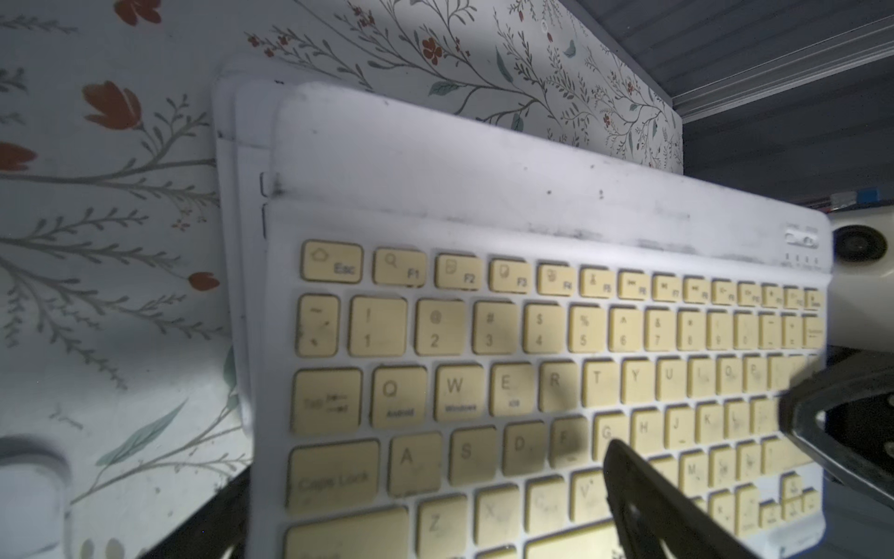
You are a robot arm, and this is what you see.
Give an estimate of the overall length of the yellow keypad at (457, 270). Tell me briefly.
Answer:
The estimated length of the yellow keypad at (457, 270) is 0.5 inches.
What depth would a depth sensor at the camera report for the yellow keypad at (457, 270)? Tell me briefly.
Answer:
From where the picture was taken, the yellow keypad at (457, 270) is about 3.4 inches away.
